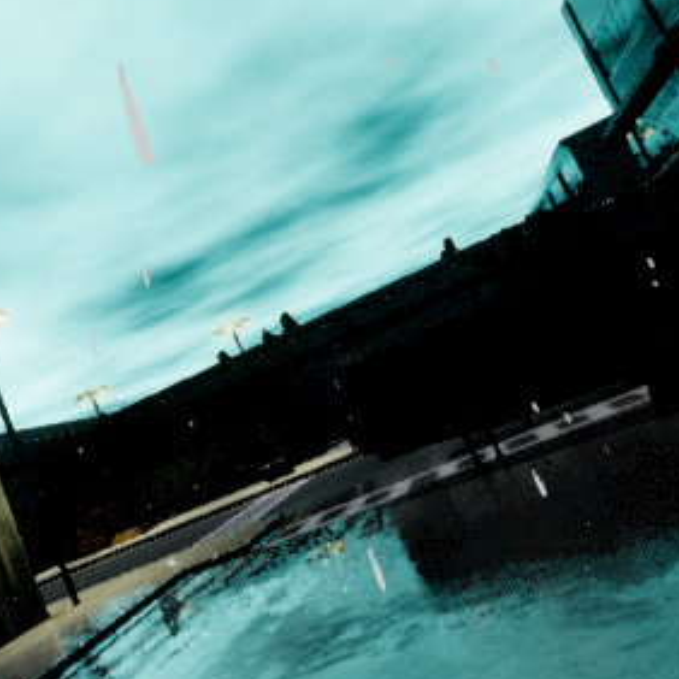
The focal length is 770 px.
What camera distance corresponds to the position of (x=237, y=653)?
445 inches

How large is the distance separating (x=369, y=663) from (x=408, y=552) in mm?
4932

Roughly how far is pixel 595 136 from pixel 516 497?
2349 inches

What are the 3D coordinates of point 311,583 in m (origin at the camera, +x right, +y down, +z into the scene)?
(-0.61, 4.51, 14.15)

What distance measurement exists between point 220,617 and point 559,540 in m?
6.85

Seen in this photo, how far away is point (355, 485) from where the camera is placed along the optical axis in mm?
28078

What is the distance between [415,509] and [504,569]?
7.45 metres

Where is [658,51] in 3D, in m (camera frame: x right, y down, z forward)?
(9.69, -8.95, 25.95)

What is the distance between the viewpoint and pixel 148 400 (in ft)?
241

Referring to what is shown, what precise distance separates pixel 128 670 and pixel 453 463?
1228 centimetres

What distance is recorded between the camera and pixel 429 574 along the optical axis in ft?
38.0

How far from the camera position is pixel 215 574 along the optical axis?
66.2 ft

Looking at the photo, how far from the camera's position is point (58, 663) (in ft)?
48.2

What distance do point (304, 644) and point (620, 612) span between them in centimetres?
452

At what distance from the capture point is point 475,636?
8.31 meters

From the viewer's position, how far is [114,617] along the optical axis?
695 inches

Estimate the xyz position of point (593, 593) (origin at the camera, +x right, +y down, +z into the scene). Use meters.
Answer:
(2.50, 2.61, 8.29)

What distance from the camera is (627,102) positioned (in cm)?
3081
